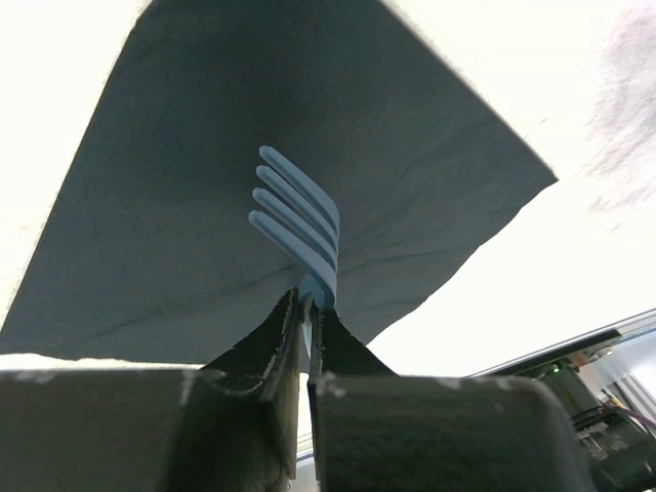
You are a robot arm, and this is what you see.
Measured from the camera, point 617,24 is 6 in away.
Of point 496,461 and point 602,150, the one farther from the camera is point 602,150.
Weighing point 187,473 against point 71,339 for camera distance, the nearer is point 187,473.
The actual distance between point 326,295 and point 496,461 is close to 4 in.
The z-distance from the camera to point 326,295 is 5 in.
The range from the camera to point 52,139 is 5 in.
